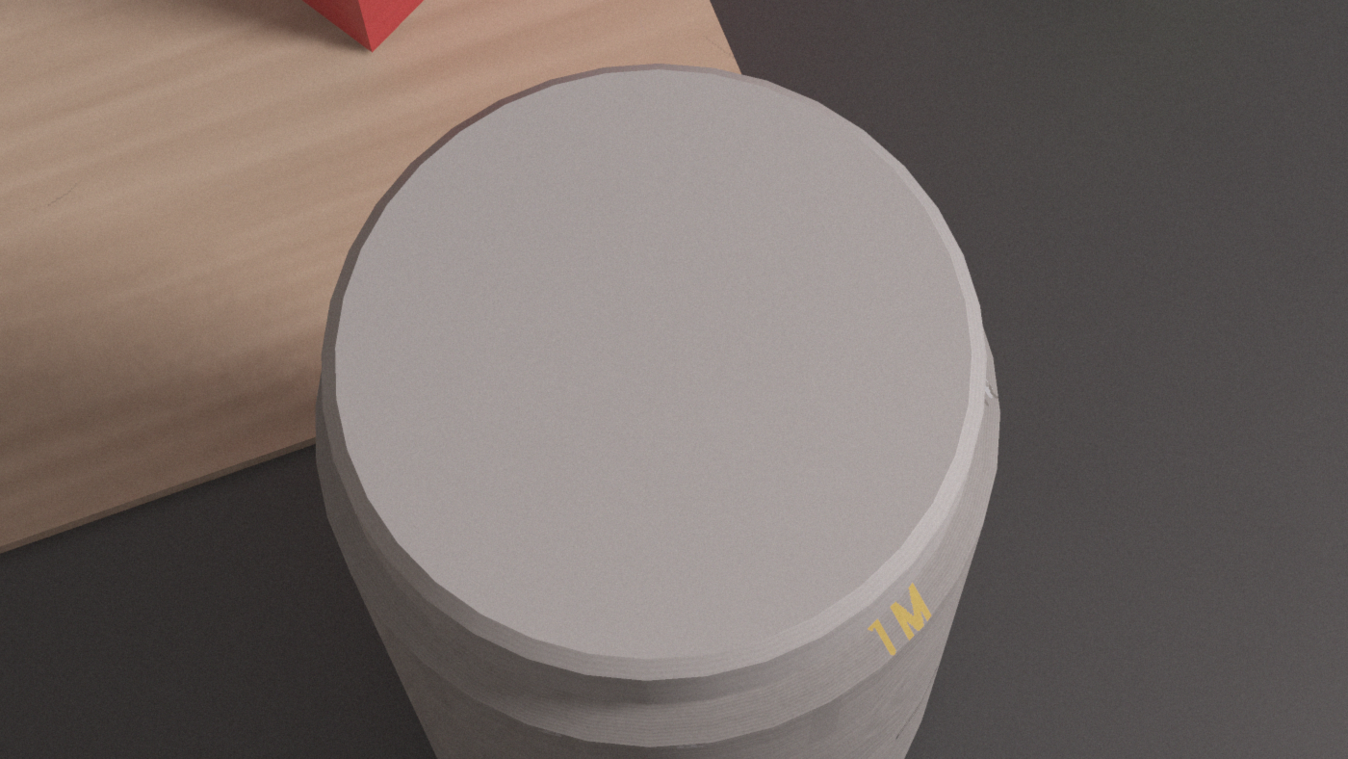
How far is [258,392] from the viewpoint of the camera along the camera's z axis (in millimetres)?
428

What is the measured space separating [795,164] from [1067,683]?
14.0 cm

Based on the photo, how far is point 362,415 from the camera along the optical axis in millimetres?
293

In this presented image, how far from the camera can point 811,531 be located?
287 millimetres

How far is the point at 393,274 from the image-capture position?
0.983 ft

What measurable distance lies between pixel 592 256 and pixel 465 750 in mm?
81

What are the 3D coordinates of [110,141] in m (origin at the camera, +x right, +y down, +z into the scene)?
(-0.103, -0.043, 0.447)

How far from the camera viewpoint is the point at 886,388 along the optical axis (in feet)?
0.96

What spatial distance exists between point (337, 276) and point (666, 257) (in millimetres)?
148

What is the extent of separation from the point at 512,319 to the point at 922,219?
0.05 metres

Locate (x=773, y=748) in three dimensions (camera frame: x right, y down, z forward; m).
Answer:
(0.013, 0.047, 0.309)

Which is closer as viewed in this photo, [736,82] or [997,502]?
[736,82]

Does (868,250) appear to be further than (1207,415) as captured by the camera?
No

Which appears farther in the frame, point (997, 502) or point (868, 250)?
point (997, 502)

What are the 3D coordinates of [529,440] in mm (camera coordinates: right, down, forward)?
(-17, 7, 291)

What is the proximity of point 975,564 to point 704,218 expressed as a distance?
0.443 feet

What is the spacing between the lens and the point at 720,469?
29.0 centimetres

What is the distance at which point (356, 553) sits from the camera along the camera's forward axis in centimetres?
30.6

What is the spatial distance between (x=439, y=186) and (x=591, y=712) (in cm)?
6.7

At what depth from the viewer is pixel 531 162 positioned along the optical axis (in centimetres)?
30.5

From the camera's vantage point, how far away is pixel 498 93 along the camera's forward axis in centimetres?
44.9
